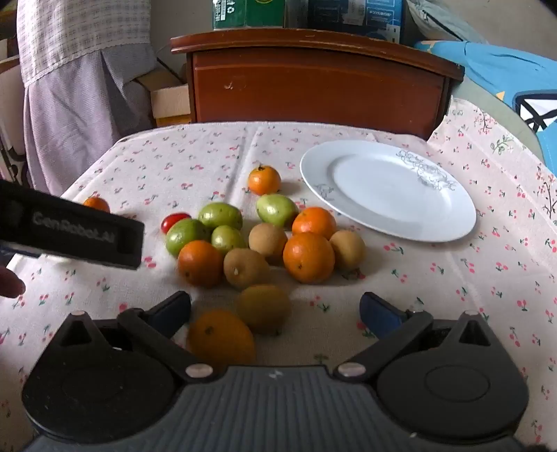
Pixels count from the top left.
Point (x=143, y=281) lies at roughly 16.4 centimeters from the camera.
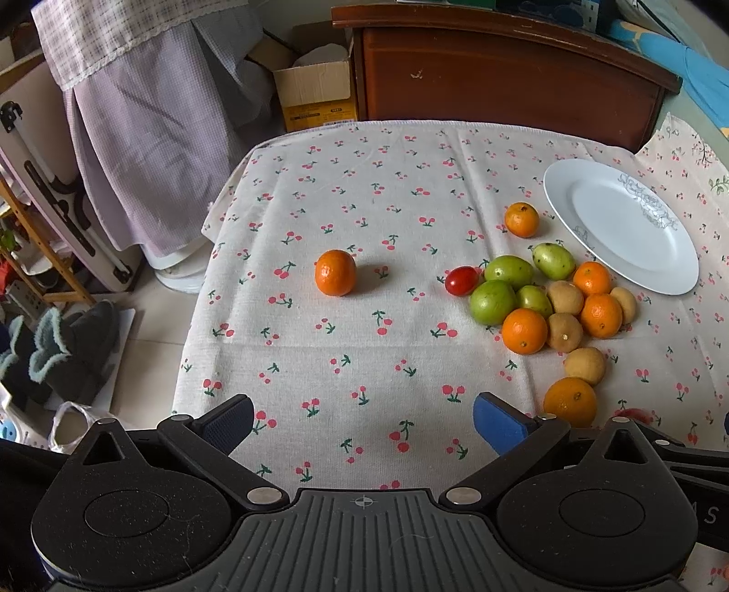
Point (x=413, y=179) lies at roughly 32.2 centimeters from the camera.
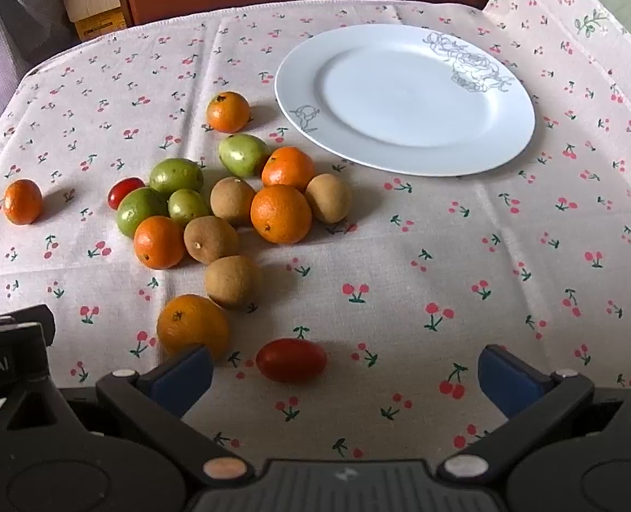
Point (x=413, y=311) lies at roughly 20.4 centimeters from the camera.
